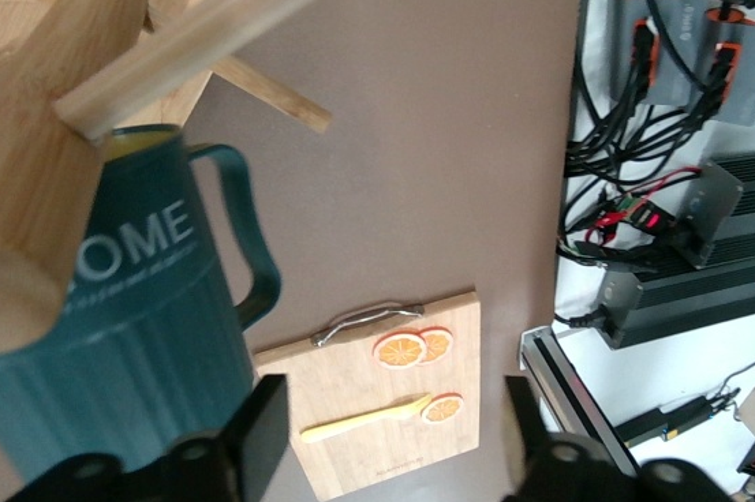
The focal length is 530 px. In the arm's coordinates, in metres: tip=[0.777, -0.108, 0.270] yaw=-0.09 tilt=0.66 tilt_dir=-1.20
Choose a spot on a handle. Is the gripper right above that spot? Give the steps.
Handle: at (261, 300)
Where the gripper would land: (282, 79)
Gap right in the picture ≈ -0.037 m
Gap up in the picture ≈ -0.031 m
Picture right, in the arm's axes = (cos(yaw), sin(yaw)) = (cos(-0.09), sin(-0.09)) = (0.996, -0.090)
Picture up, in the arm's axes = (-sin(yaw), cos(yaw)) = (0.090, 0.996)
Move = gap right × picture right + gap up × picture up = -0.037 × (0.996, -0.090) + (-0.031) × (0.090, 0.996) = (-0.040, -0.028) m
Target = tip + move = (0.777, -0.108) + (-0.040, -0.028) = (0.737, -0.136) m
Distance to move = √((-0.040)² + (-0.028)²) = 0.049 m
Lined up (within 0.02 m)? 0.049 ≥ 0.02, so no
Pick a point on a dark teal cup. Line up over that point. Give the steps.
Dark teal cup: at (142, 366)
Where the gripper would land: (282, 79)
Gap right in the picture ≈ -0.063 m
Gap up in the picture ≈ 0.031 m, after correcting for the viewing angle (in raw pixels, the point is below the landing spot)
Picture right, in the arm's axes = (cos(yaw), sin(yaw)) = (cos(-0.09), sin(-0.09)) = (0.996, -0.090)
Picture up, in the arm's axes = (-sin(yaw), cos(yaw)) = (0.090, 0.996)
Move = gap right × picture right + gap up × picture up = -0.063 × (0.996, -0.090) + 0.031 × (0.090, 0.996) = (-0.060, 0.037) m
Target = tip + move = (0.777, -0.108) + (-0.060, 0.037) = (0.717, -0.071) m
Distance to move = √((-0.060)² + 0.037²) = 0.070 m
Lined up before the move (within 0.02 m)? 0.070 ≥ 0.02, so no
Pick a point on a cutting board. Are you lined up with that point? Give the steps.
Cutting board: at (339, 382)
Where the gripper would land: (282, 79)
Gap right in the picture ≈ -0.003 m
Gap up in the picture ≈ -0.343 m
Picture right, in the arm's axes = (cos(yaw), sin(yaw)) = (cos(-0.09), sin(-0.09)) = (0.996, -0.090)
Picture up, in the arm's axes = (-sin(yaw), cos(yaw)) = (0.090, 0.996)
Move = gap right × picture right + gap up × picture up = -0.003 × (0.996, -0.090) + (-0.343) × (0.090, 0.996) = (-0.034, -0.341) m
Target = tip + move = (0.777, -0.108) + (-0.034, -0.341) = (0.743, -0.449) m
Distance to move = √((-0.034)² + (-0.341)²) = 0.343 m
Lined up (within 0.02 m)? 0.343 ≥ 0.02, so no
